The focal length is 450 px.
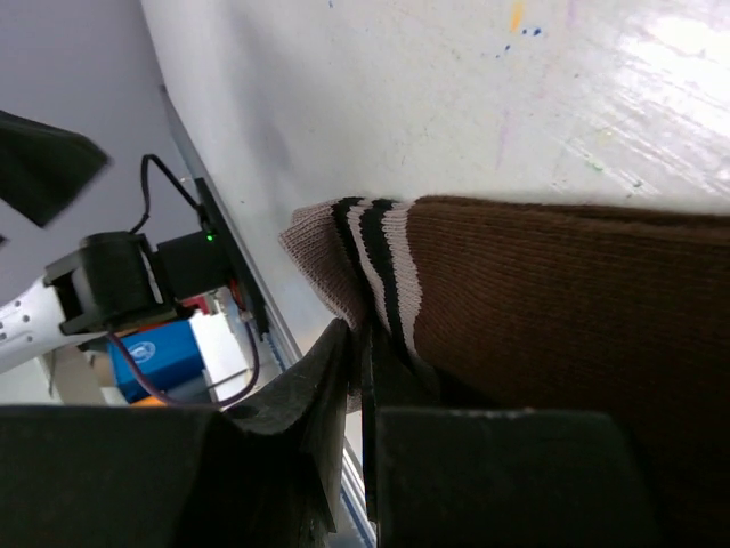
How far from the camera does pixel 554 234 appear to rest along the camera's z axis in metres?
0.06

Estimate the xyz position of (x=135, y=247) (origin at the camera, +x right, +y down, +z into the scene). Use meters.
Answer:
(-0.221, -0.023, 0.412)

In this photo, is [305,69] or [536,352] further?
[305,69]

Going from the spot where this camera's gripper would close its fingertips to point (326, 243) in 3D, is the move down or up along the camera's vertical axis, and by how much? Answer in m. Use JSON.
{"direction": "up", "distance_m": 0.027}

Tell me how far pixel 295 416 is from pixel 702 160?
6.3 cm

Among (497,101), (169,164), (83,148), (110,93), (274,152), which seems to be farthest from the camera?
(169,164)

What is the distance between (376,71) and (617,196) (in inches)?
2.59

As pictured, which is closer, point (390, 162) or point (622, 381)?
point (622, 381)

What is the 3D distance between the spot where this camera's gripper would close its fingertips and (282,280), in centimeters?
16.0

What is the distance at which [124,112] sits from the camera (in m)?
0.60

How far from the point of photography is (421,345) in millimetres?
106

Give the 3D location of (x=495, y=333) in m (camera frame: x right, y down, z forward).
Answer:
(0.022, 0.011, 0.080)

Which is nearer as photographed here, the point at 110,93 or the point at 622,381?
the point at 622,381

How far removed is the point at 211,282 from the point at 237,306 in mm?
64

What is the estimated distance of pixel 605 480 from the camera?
0.03 m

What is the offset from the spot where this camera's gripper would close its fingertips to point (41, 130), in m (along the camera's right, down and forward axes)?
(-0.119, -0.071, 0.016)

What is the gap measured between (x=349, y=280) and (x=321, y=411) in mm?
65

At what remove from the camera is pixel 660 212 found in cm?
5.5

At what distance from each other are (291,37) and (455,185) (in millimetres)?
88

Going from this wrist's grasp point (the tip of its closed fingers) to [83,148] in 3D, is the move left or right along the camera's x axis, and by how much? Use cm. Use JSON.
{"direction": "left", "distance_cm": 10.4}

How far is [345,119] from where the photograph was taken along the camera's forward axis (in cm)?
12.8

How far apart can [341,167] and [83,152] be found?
0.338 ft

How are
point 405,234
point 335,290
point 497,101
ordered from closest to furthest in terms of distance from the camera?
point 497,101 < point 405,234 < point 335,290

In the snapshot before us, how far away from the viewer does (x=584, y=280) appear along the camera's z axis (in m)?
0.06

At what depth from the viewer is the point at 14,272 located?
2.249ft

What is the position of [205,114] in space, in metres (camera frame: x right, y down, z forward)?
(-0.133, -0.124, 0.352)

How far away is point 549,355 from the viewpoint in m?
0.07
